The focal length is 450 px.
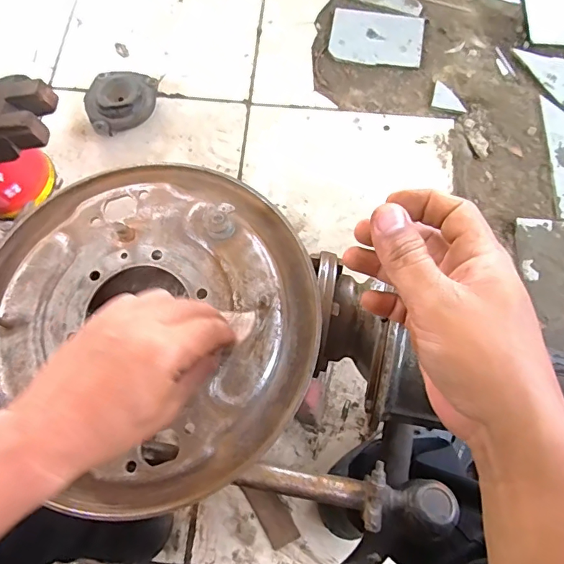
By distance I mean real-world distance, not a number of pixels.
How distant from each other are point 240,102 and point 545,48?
62.8 cm

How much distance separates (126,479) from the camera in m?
0.345

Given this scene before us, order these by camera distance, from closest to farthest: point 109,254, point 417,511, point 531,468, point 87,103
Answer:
point 531,468, point 417,511, point 109,254, point 87,103

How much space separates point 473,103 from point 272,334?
2.488 ft

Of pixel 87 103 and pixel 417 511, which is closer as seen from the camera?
pixel 417 511

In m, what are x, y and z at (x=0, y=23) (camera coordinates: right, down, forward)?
(-0.591, -0.541, 0.954)

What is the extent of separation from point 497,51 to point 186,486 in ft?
3.254

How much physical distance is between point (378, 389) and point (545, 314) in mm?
505

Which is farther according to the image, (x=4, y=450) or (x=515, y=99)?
(x=515, y=99)

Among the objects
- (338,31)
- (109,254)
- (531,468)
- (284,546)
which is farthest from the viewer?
(338,31)

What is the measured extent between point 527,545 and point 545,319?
0.624 metres

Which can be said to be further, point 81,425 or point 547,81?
point 547,81

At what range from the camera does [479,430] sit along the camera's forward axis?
0.704 feet

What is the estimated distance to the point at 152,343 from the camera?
0.258m

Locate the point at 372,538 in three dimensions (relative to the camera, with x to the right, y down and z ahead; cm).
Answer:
(7.7, 21.7, 38.4)

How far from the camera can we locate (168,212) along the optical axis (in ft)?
1.393

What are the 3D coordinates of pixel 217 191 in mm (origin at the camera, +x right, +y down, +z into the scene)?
(-62, -88, 441)

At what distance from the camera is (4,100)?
0.644m

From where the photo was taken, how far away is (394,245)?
22.7 cm

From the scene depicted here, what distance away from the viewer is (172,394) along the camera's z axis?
0.282m

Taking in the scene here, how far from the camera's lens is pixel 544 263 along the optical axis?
2.523ft

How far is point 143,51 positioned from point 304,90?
1.125 feet

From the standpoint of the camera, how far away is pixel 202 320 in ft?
0.963
